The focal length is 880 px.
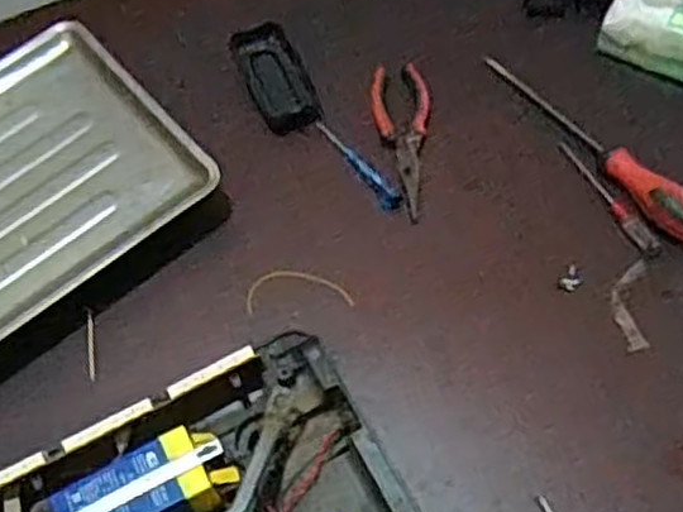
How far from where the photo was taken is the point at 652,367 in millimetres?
641

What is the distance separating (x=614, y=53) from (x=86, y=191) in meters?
0.473

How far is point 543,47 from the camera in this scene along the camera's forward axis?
2.628 feet

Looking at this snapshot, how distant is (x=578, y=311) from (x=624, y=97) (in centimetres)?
23.3

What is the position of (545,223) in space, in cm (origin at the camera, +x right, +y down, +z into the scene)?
(16.3, -2.6, 71.1)

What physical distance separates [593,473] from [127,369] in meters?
0.350

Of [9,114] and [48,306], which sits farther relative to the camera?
[9,114]

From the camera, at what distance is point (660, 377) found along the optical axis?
637mm

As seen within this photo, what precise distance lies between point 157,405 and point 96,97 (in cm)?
30.2

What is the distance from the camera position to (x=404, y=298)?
690mm

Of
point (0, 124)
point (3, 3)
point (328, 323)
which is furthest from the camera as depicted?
point (3, 3)

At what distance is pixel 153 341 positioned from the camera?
2.237ft

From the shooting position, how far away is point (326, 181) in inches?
29.57

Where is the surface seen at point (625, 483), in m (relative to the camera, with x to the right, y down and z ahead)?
(0.193, 0.155, 0.607)

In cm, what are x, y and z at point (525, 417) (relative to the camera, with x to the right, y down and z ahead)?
(13.1, 11.6, 63.4)

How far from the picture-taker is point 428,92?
30.16 inches

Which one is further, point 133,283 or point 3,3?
point 3,3

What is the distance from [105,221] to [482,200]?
0.311 meters

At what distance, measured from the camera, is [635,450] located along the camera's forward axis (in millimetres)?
616

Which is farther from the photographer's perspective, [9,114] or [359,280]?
[9,114]

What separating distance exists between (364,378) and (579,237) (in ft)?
0.674

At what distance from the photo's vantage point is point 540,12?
2.672 feet

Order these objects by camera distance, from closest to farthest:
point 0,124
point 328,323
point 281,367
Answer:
point 281,367 → point 328,323 → point 0,124
